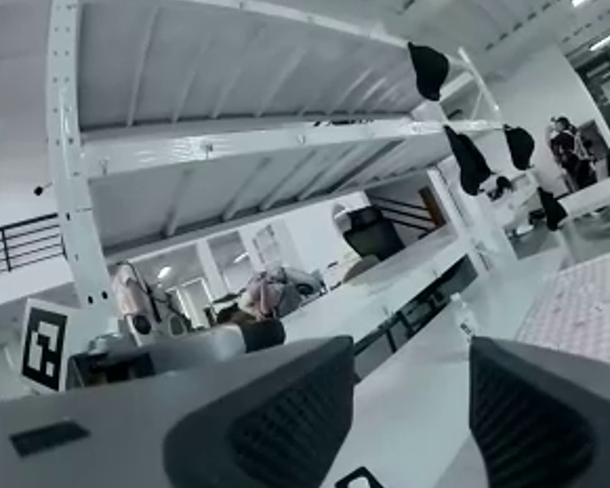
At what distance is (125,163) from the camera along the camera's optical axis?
512 millimetres

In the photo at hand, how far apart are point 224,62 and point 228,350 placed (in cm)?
100.5

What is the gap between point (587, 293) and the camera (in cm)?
78.3

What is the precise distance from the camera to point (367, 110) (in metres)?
1.703

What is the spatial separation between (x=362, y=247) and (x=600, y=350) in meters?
1.871

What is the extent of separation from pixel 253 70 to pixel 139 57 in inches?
15.14

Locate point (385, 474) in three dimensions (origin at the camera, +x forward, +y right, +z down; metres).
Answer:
(0.701, 0.158, 0.568)

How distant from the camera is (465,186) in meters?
1.003

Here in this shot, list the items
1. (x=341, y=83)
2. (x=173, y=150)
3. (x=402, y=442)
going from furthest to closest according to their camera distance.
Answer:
(x=341, y=83)
(x=402, y=442)
(x=173, y=150)

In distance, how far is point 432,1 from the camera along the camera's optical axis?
6.436 ft

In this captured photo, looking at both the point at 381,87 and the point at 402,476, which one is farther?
the point at 381,87

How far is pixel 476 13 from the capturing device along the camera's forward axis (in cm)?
238.7

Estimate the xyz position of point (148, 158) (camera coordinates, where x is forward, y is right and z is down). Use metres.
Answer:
(0.535, -0.269, -0.133)

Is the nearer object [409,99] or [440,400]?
[440,400]

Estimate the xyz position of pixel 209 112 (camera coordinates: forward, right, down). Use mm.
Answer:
(1226, -395, -498)

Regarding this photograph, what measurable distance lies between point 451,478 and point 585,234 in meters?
2.246

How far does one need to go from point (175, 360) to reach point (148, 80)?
3.292ft

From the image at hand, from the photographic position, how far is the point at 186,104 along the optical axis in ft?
3.672

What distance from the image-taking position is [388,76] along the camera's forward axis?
1363 millimetres

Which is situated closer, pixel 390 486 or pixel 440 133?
pixel 390 486

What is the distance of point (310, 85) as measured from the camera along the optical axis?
125.5cm

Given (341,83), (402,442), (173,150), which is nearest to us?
(173,150)

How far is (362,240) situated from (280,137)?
5.903 feet
